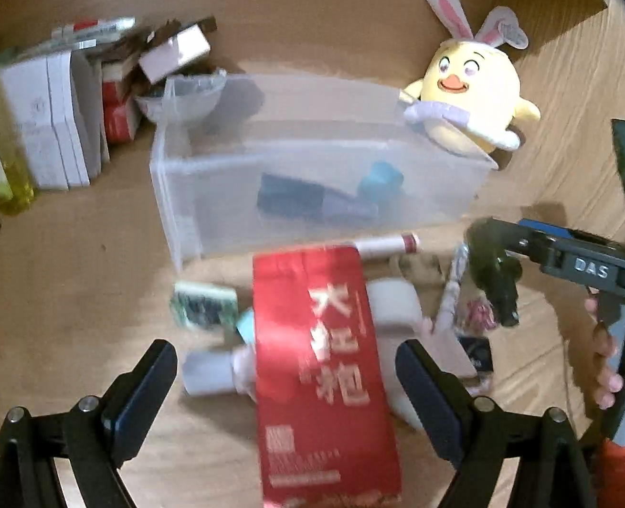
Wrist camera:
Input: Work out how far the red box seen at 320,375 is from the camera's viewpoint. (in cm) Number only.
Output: 11.8
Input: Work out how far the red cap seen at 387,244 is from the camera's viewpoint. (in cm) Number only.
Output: 20.5
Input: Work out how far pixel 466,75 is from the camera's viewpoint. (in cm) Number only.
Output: 29.2
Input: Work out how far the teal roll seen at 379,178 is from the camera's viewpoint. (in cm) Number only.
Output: 18.2
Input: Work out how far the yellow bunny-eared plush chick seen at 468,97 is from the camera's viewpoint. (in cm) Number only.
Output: 29.9
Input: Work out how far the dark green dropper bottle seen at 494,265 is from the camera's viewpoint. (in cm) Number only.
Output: 19.1
